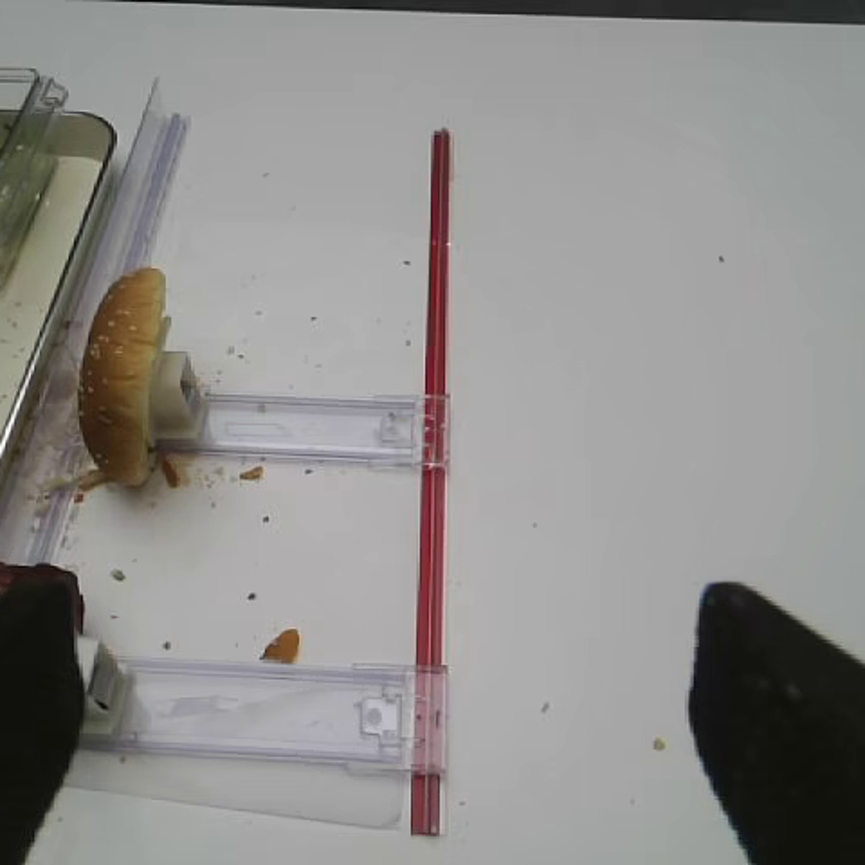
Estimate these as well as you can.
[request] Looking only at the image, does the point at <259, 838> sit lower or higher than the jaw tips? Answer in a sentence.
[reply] The point at <259, 838> is lower in the image.
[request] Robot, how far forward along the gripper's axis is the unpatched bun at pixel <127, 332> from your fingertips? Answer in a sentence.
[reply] To be level with the unpatched bun at pixel <127, 332>, the gripper must still advance 231 mm.
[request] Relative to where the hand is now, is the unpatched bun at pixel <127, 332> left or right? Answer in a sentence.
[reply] For alignment with the unpatched bun at pixel <127, 332>, the direction of travel is left.
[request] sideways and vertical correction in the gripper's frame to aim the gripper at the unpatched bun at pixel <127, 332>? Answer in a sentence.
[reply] Aligning the claw with the unpatched bun at pixel <127, 332> in the gripper frame takes 99 mm to the left and 26 mm down.
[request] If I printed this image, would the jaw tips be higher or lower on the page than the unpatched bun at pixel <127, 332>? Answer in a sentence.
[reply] In the image, the jaw tips appear lower than the unpatched bun at pixel <127, 332>.
